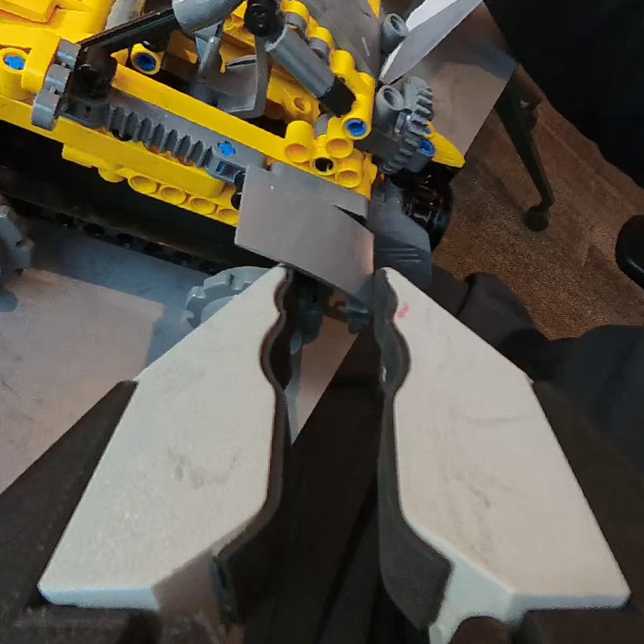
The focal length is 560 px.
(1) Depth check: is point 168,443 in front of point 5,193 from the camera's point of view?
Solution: Yes.
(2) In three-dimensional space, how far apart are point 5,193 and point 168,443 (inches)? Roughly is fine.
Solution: Best guess: 4 inches.
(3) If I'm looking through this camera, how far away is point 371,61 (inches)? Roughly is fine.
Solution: Estimated at 6 inches.
